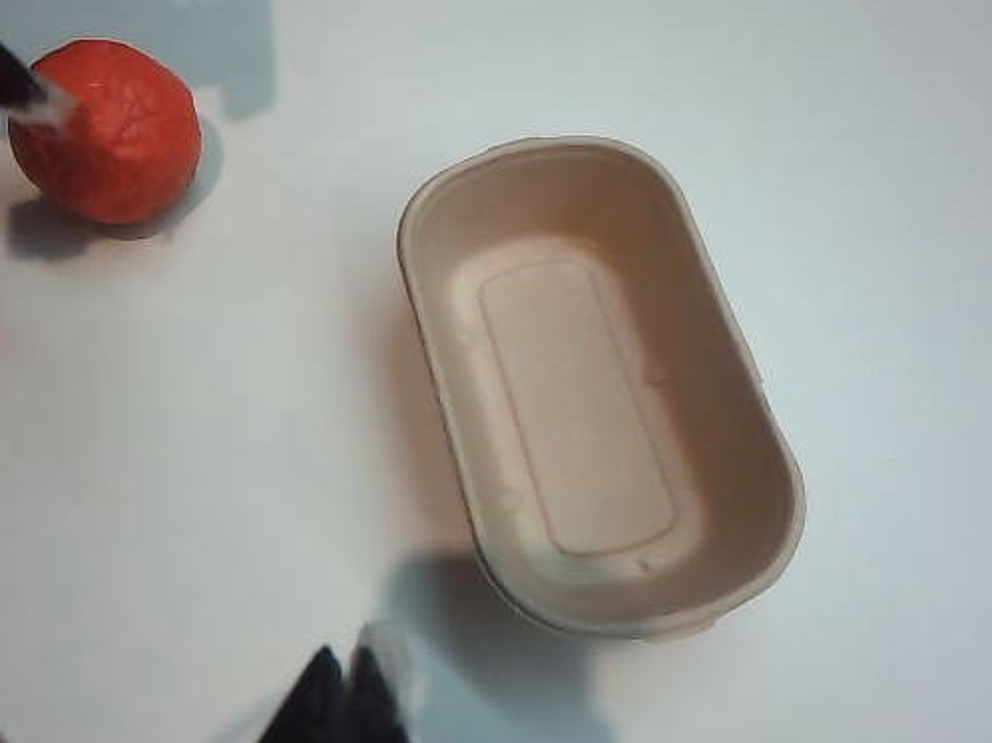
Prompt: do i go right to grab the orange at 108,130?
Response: Nope

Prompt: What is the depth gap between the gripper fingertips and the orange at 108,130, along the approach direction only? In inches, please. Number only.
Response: 10.7

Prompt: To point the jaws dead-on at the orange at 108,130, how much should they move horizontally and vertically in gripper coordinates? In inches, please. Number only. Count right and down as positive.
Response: [-4.9, 1.7]

